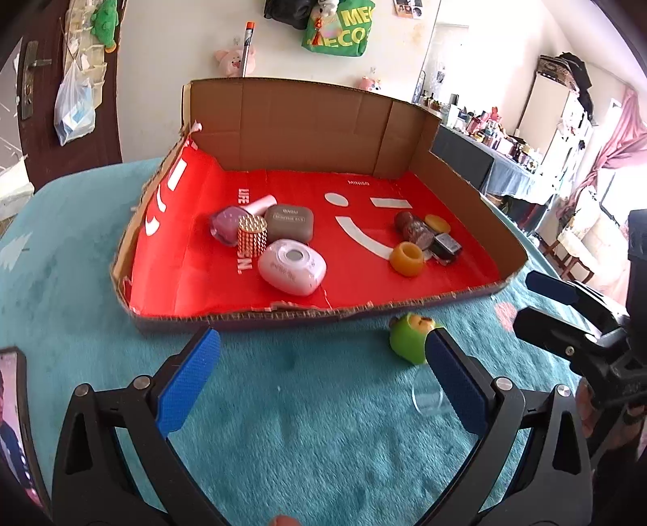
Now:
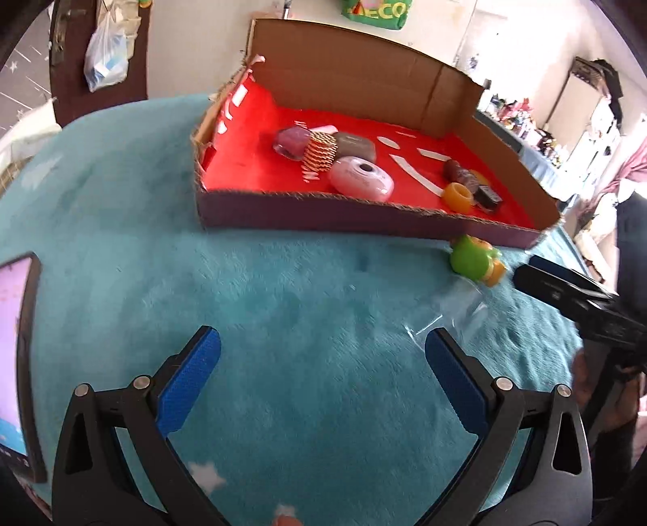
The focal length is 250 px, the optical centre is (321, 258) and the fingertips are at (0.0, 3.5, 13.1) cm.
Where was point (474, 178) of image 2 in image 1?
[428, 229]
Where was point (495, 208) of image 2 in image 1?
[454, 258]
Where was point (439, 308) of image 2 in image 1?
[373, 399]
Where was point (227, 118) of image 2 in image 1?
[160, 210]
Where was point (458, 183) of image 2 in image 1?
[407, 243]
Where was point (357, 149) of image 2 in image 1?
[292, 226]
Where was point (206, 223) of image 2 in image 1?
[146, 333]
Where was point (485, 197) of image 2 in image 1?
[442, 248]
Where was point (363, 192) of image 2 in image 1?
[289, 286]
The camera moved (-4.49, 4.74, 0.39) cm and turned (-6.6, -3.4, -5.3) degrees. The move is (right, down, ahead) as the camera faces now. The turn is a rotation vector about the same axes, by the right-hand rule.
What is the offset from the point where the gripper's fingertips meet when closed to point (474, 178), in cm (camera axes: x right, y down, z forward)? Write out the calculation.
Match in image 1: (428, 229)
Lens distortion: too large to triangulate
Depth ≈ 24.4 cm
Right of the camera ≈ 18.2 cm
Down from the camera ≈ -9.5 cm
Offset = (right, down, depth) - fingertips = (18.2, -9.5, 24.4) - (0.0, 3.5, 13.1) = (18.2, -13.0, 11.3) cm
Is that point where the fingertips would close? no
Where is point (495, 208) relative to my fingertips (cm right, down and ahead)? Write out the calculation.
Match in image 1: (454, 258)
Lens distortion: too large to triangulate
Depth ≈ 25.3 cm
Right of the camera ≈ 21.9 cm
Down from the camera ≈ -6.2 cm
Offset = (right, down, depth) - fingertips = (21.9, -6.2, 25.3) - (0.0, 3.5, 13.1) = (21.9, -9.7, 12.2) cm
Is that point where the fingertips would close? no
